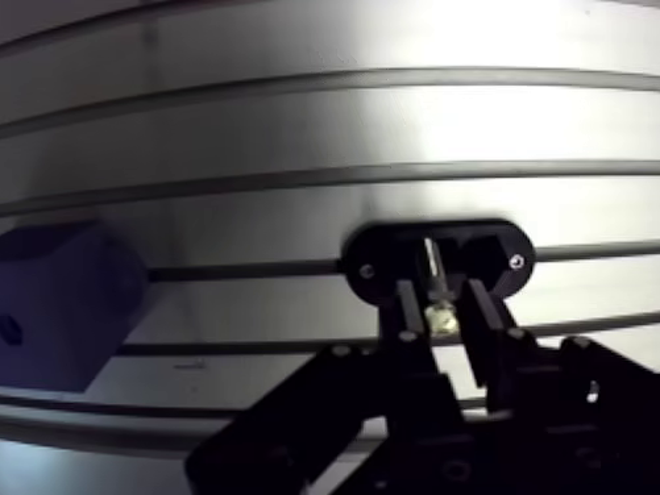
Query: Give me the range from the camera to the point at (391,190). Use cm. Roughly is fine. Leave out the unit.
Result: 26
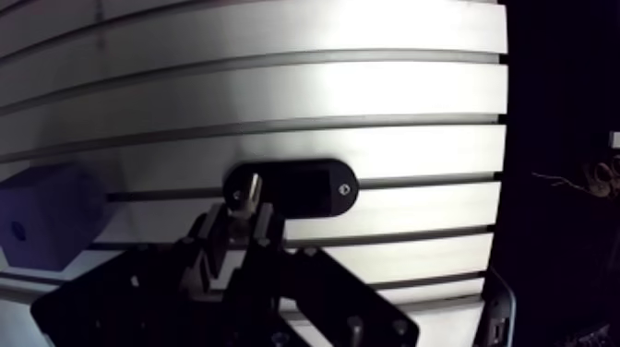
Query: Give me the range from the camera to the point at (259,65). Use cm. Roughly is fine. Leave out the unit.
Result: 25
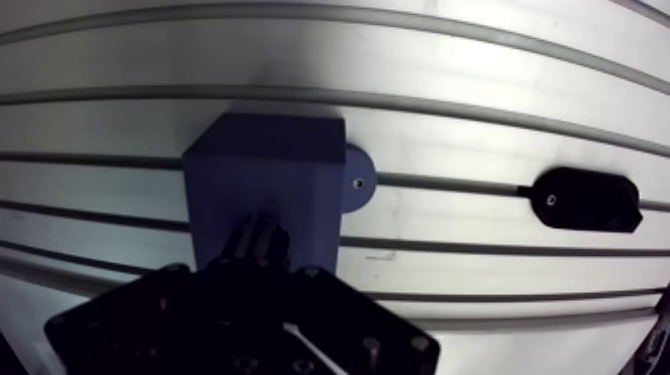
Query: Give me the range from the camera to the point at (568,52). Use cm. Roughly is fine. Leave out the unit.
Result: 20
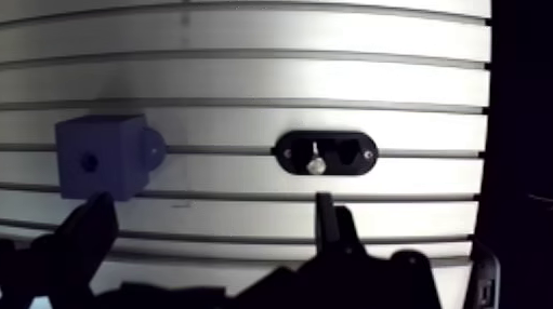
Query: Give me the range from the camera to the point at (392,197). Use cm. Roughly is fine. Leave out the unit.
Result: 44
